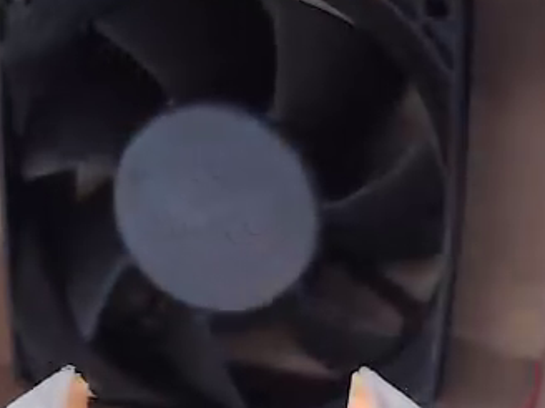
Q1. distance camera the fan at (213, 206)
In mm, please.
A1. roughly 176 mm

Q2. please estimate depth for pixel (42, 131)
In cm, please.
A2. roughly 18 cm

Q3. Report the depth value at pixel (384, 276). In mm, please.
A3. roughly 177 mm

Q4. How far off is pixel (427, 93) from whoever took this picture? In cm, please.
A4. roughly 16 cm

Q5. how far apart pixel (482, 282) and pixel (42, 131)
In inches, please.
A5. roughly 4 in

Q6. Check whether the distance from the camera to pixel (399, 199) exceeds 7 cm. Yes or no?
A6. yes

